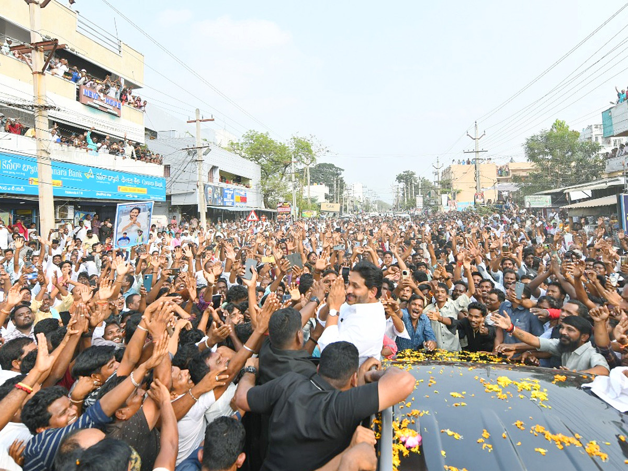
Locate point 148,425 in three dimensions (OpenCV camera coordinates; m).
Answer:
(-1.06, 1.22, 2.73)

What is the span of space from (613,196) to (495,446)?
81.2 ft

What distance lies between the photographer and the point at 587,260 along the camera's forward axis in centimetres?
794

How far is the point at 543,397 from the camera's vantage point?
247cm

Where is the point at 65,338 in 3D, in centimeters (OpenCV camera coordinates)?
(-207, 86, 354)

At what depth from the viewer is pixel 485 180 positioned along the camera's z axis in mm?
79688

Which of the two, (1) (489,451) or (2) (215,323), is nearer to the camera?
(1) (489,451)

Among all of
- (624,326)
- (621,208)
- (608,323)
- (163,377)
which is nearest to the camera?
(163,377)

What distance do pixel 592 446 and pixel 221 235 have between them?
715 inches

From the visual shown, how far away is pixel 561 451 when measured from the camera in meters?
2.03

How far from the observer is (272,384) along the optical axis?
2324 millimetres

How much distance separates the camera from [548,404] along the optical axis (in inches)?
94.5

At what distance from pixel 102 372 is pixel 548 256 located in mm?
9457

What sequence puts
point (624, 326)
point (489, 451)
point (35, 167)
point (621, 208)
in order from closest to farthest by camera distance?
1. point (489, 451)
2. point (624, 326)
3. point (621, 208)
4. point (35, 167)

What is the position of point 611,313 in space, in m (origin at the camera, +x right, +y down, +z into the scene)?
(3.14, 0.82, 4.48)

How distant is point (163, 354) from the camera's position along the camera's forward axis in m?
2.84

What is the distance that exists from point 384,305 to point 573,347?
1.72 meters

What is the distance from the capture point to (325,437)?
2088mm

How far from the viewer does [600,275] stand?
6469 mm

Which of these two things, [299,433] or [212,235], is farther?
[212,235]

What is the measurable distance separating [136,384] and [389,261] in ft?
23.3

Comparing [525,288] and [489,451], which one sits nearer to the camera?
[489,451]

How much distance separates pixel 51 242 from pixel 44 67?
5.60m
